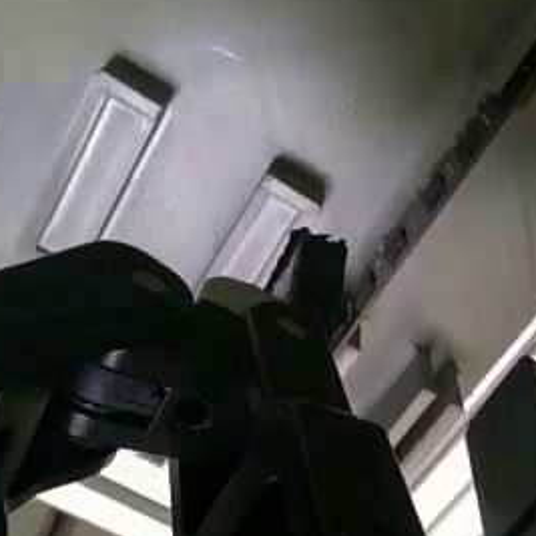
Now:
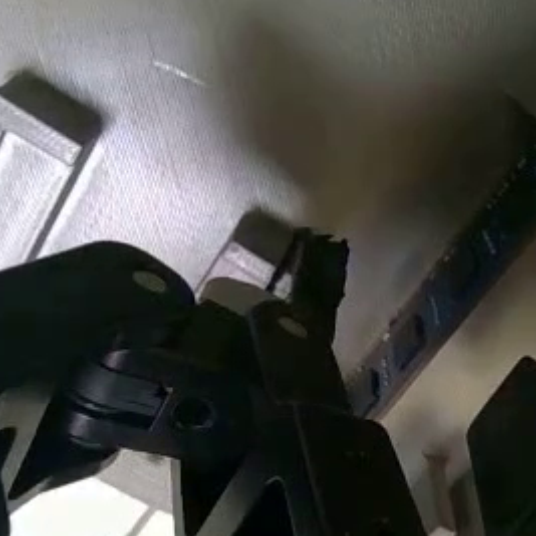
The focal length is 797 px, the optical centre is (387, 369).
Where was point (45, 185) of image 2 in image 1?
[134, 137]
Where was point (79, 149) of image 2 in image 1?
[160, 109]
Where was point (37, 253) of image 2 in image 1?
[125, 188]
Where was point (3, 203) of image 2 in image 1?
[103, 150]
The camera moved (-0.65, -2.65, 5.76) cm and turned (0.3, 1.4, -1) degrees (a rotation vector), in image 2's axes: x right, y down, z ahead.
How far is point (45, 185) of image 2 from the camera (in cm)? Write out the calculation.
In image 1: (134, 137)
Lens distortion: small
Corrected for the turn = (134, 137) rotated by (-0.3, -1.4, 1) degrees = (117, 135)
Parallax in x = 117 - 45 = 72 px
Pixels from centre = 117 - 387 = -270 px
Depth = (focal length * move right - pixels from centre * move ahead) / parallax = (797 * (-0.65) - (-270) * 5.76) / 72 = (-518.05 - (-1555.2)) / 72 = 1037.15 / 72 = 14.4 cm
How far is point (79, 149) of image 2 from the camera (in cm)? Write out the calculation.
In image 1: (160, 109)
Lens distortion: small
Corrected for the turn = (160, 109) rotated by (-0.3, -1.4, 1) degrees = (144, 108)
Parallax in x = 144 - 79 = 65 px
Pixels from centre = 144 - 387 = -243 px
Depth = (focal length * move right - pixels from centre * move ahead) / parallax = (797 * (-0.65) - (-243) * 5.76) / 65 = (-518.05 - (-1399.68)) / 65 = 881.63 / 65 = 13.6 cm
